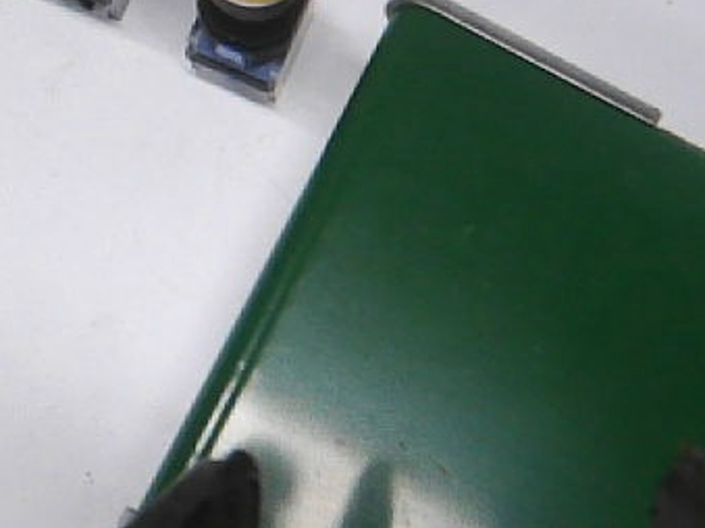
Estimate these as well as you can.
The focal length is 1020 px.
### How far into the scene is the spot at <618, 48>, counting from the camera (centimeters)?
35.6 cm

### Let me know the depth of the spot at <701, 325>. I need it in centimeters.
26.7 cm

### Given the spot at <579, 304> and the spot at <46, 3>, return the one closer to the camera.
The spot at <579, 304>

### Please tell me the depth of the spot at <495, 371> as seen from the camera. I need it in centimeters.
25.9 cm

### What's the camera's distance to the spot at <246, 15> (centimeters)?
29.2 cm

